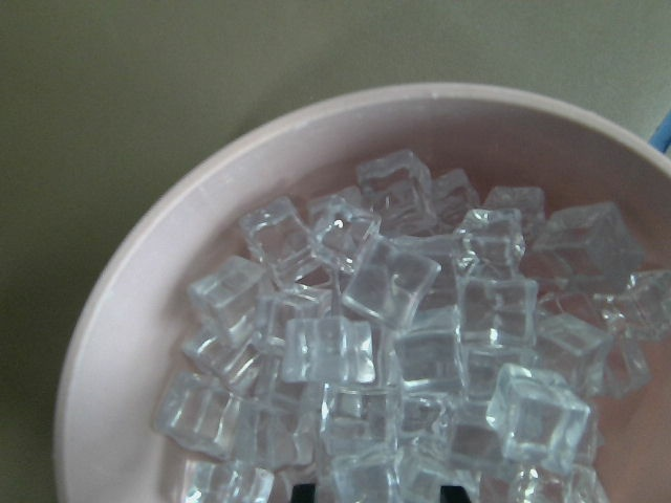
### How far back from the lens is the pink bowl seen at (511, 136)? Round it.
14 centimeters

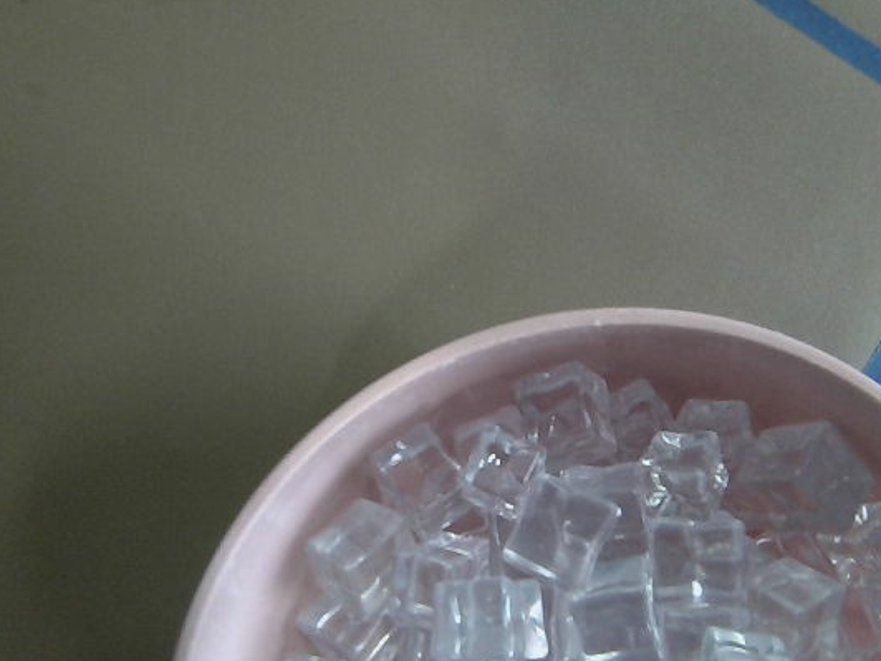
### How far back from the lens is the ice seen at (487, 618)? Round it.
20 centimeters

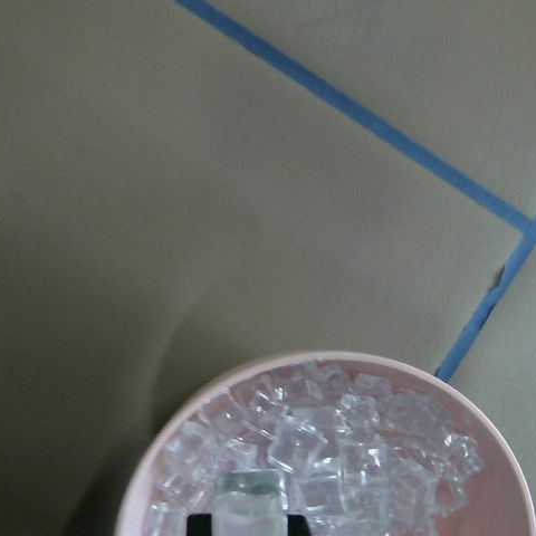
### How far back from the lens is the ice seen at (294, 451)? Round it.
27 centimeters

